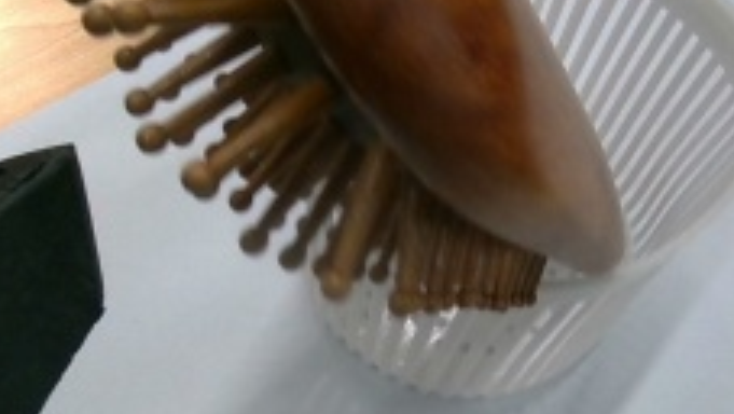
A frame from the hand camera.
- camera depth of the wooden hairbrush at 415,46: 5 cm
- deeper object, the surface at 118,43 vs the surface at 247,409: the surface at 118,43
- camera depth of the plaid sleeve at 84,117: not visible
